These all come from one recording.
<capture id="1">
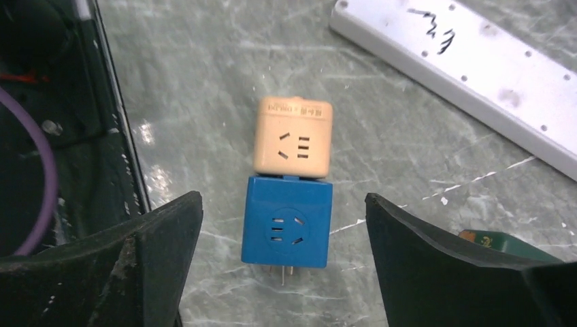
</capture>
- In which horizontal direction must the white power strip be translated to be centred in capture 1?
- Left
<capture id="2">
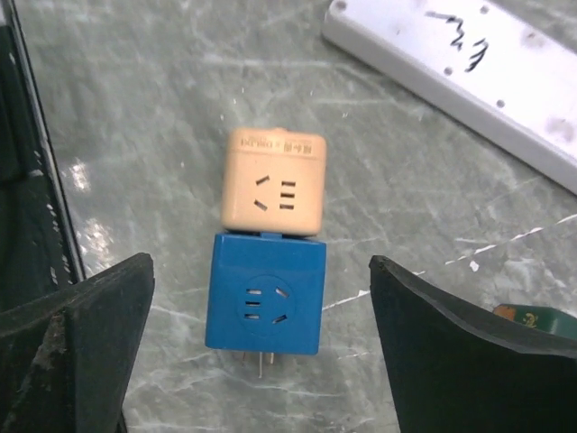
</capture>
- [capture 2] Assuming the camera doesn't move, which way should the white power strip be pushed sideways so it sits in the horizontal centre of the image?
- Left
